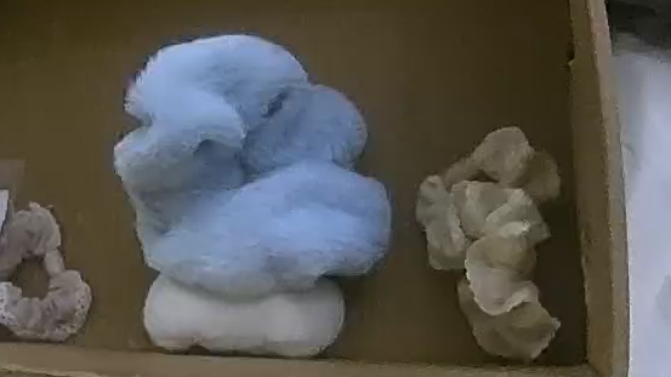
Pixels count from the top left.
Would the blue plush @ (x=243, y=189) go between two walls 4.3 centimetres apart? (yes/no)
no

Camera-to-blue plush @ (x=243, y=189) range? A rough figure will do. Don't use digits.
twenty-one centimetres

